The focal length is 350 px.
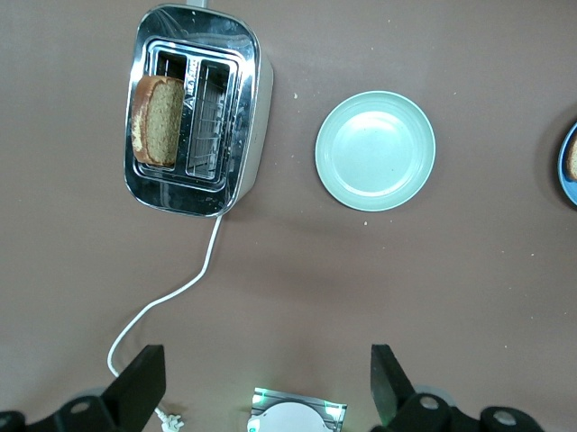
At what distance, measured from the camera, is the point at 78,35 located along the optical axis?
57.7 centimetres

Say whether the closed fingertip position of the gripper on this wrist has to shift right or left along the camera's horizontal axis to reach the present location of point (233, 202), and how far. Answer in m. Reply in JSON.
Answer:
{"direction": "left", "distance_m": 0.065}

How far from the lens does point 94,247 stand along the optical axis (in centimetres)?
66.8

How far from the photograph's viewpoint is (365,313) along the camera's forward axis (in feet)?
2.225

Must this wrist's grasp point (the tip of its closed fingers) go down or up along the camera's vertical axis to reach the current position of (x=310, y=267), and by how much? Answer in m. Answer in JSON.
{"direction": "down", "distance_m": 0.028}

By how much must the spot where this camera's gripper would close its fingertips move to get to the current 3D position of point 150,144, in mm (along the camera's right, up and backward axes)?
(-153, 149, -237)

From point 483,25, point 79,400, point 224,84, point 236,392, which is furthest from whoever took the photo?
point 236,392

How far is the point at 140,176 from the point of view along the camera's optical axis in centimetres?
44.1

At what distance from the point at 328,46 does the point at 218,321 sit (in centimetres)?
54.4

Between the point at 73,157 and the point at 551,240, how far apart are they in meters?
0.880

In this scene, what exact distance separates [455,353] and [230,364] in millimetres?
456

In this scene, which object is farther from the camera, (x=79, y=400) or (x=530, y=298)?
(x=530, y=298)

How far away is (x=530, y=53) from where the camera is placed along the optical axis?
557 mm

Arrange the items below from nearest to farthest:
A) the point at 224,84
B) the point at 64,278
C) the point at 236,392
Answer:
1. the point at 224,84
2. the point at 64,278
3. the point at 236,392

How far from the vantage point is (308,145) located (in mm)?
605

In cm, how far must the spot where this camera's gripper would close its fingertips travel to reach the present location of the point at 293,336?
55.9

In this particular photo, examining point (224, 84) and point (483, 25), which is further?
point (483, 25)

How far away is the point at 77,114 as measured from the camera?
1.996 ft

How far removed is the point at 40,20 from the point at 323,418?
2.985 ft

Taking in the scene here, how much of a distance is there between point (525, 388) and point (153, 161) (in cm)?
81.4

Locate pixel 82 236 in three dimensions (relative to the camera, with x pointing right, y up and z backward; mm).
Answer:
(-399, -32, -663)

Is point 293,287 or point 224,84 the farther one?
point 293,287

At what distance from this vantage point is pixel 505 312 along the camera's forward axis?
666 millimetres

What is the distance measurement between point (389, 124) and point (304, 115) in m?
0.145

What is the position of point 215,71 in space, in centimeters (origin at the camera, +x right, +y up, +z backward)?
(-9.8, 19.1, -44.7)

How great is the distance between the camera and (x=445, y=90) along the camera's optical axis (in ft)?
1.887

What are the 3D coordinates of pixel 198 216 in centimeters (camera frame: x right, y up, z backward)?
(-12.1, 0.4, -45.7)
